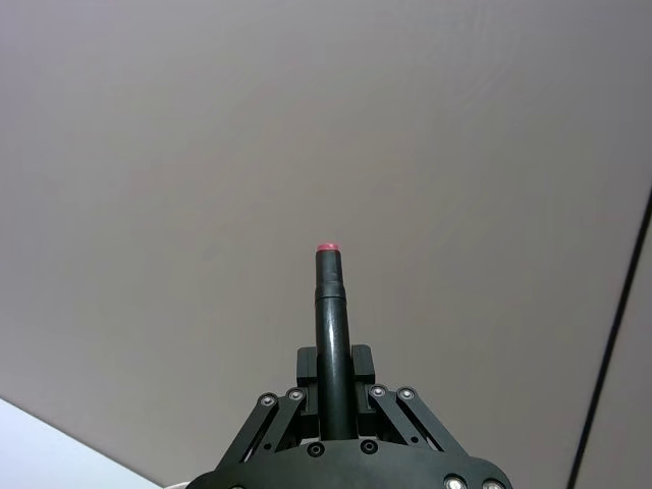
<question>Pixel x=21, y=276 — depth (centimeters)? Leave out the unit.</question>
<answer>44.5</answer>
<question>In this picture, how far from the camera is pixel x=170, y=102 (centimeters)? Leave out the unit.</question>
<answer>34.6</answer>
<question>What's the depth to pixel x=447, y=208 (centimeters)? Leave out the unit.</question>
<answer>26.2</answer>
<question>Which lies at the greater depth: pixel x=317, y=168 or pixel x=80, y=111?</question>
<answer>pixel x=80, y=111</answer>
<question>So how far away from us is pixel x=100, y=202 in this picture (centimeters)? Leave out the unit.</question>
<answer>38.9</answer>
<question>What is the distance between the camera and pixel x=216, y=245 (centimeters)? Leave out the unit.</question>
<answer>33.9</answer>
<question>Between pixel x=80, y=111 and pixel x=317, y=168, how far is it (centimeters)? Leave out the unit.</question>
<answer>26.0</answer>
